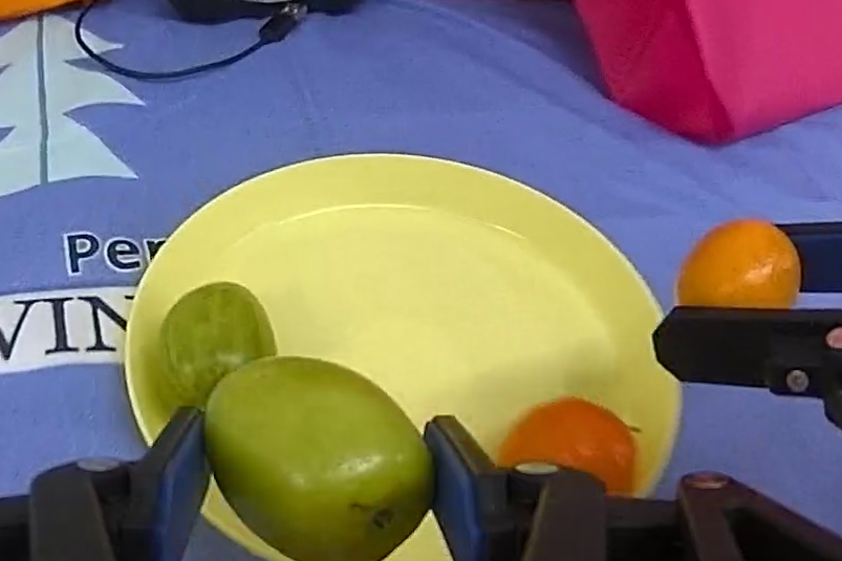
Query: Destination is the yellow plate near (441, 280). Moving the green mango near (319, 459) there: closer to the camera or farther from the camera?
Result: farther
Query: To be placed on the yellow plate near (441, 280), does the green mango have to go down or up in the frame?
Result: up
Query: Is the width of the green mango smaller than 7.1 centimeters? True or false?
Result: true
